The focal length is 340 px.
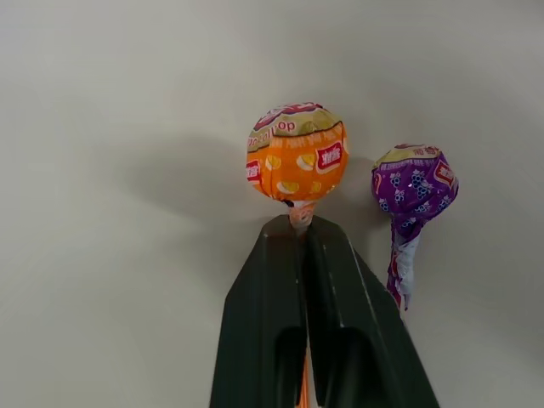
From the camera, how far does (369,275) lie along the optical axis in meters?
0.069

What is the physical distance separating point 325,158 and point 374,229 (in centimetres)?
4.5

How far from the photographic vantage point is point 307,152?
0.283 ft

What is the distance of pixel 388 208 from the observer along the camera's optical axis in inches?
4.25

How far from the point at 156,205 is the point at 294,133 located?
5.1 cm

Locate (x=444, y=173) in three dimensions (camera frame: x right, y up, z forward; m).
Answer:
(0.054, 0.010, 0.105)

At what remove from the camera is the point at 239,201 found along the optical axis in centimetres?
11.2

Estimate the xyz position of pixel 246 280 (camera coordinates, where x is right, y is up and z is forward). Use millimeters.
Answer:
(-5, -15, 69)

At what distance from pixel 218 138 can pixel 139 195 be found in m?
0.032

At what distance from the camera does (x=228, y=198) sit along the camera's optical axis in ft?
0.366

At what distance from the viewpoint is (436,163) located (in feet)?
0.344

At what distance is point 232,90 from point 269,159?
4.7 cm

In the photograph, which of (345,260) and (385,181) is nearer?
(345,260)

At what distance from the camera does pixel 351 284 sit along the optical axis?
65 mm

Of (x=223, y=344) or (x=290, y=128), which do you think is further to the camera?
(x=290, y=128)

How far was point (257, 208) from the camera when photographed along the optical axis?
0.112 m

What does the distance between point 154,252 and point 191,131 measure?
43mm

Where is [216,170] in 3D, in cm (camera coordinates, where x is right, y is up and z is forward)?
(-1.9, 1.2, 11.3)

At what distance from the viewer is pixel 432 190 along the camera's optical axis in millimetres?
103

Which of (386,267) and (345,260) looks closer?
(345,260)

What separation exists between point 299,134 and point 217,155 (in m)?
0.038
